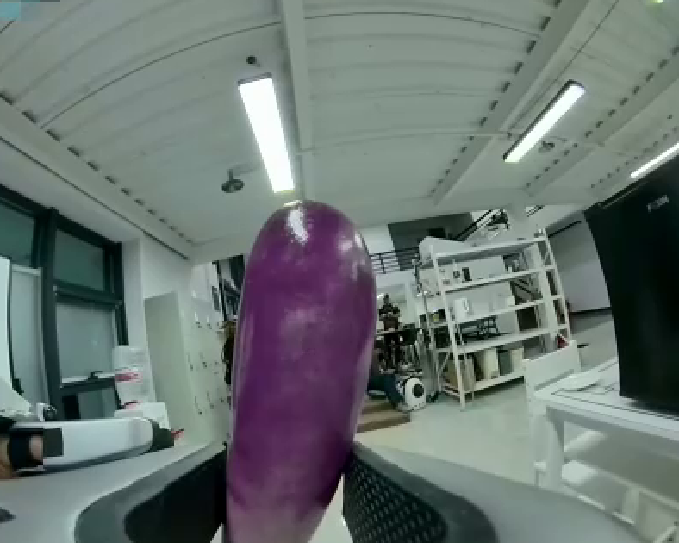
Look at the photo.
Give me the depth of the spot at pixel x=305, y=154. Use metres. Around 2.335 metres.
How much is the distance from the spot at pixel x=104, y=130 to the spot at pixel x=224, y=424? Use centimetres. Around 322.0 centimetres.
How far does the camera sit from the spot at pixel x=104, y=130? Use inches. Around 57.9 inches.
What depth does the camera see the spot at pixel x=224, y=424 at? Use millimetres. Around 2500 millimetres.
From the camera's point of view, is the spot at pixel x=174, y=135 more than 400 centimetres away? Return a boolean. False
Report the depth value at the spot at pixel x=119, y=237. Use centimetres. Around 233.6 centimetres.
